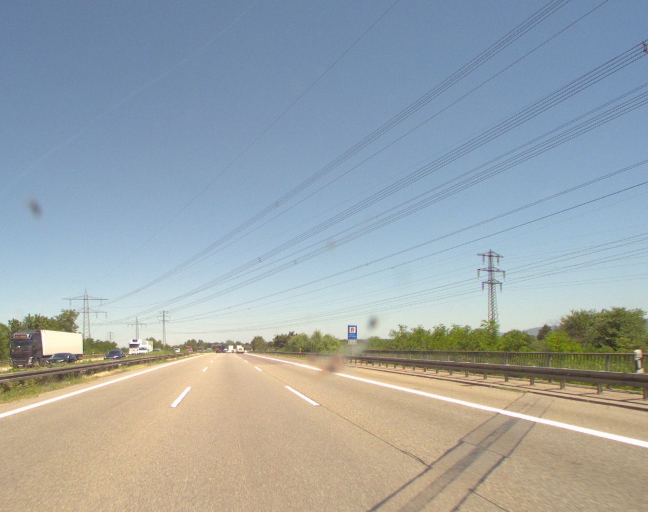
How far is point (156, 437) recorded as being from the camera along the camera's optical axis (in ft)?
22.5

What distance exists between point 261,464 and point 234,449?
855 millimetres

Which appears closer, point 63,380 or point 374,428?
point 374,428

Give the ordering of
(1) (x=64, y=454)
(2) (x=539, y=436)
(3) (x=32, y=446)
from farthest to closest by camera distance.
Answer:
(2) (x=539, y=436) → (3) (x=32, y=446) → (1) (x=64, y=454)

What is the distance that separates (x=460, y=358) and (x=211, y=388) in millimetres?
12230

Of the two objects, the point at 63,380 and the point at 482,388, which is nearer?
the point at 482,388

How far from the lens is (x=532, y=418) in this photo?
383 inches

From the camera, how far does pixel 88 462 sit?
503 cm

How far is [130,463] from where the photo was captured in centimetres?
510

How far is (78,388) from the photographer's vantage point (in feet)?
49.5

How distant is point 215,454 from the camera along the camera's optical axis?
579 cm

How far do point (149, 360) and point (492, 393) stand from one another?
115 ft

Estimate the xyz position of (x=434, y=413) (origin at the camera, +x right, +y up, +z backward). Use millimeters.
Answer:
(2337, -3394, -10306)

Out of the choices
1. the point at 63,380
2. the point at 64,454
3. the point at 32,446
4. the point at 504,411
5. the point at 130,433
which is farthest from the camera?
the point at 63,380

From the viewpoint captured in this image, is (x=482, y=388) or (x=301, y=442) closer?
(x=301, y=442)

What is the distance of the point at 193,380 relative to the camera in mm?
18900

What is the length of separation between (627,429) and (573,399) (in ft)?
15.2

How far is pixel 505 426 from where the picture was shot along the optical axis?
8737 mm

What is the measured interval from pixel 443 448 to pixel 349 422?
2455 millimetres

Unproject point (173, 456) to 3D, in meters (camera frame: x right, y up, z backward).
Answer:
(-2.04, -2.69, -5.70)

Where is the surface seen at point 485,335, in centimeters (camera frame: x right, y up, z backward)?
(844, -444, -2705)

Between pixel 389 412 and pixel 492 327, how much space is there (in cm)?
1924

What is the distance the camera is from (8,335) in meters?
60.6
